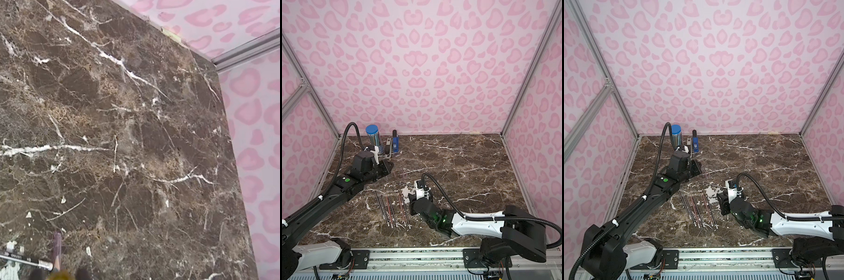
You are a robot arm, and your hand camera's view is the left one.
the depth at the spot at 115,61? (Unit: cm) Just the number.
50.1

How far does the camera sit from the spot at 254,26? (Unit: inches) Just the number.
30.1

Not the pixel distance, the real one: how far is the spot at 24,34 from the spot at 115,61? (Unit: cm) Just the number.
18.1

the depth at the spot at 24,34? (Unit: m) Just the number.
0.357

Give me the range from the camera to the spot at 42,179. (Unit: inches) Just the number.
13.1

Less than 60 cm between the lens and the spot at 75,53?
Yes.

